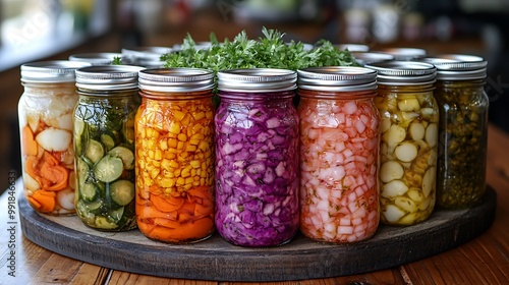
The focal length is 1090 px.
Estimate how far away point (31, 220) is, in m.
1.322
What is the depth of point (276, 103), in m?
1.202
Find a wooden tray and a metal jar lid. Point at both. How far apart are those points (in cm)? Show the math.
Wooden tray: pixel (260, 260), depth ≈ 120.3 cm
Metal jar lid: pixel (257, 79), depth ≈ 118.3 cm
Offset in the image plane ≈ 19.8 cm
Depth offset = 120.3 - 118.3 = 2.0 cm
Distance = √(offset in the image plane² + depth offset²) = √(19.8² + 2.0²) = 19.9 cm
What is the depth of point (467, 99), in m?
1.343
